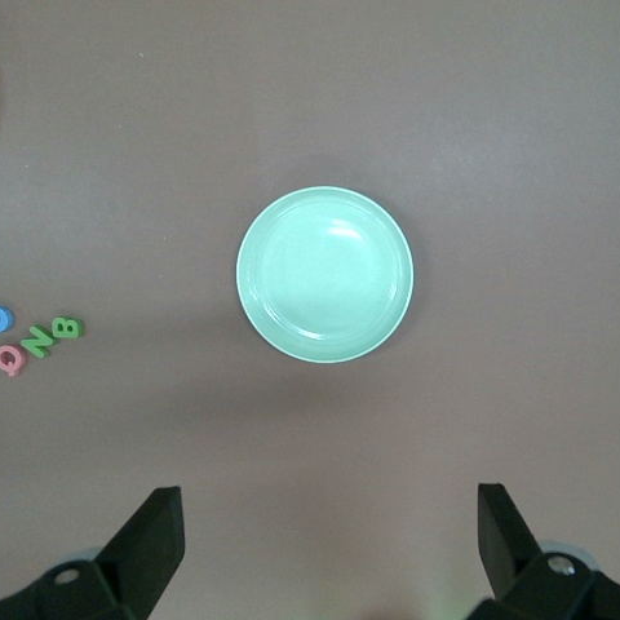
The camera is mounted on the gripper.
In this image, the mint green plate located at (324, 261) sits on the gripper's left.
Along the tool axis, the mint green plate sits beyond the tool tip by 42.5 cm.
As shown by the wrist cam, the gripper reaches the mint green plate in aim by moving up.
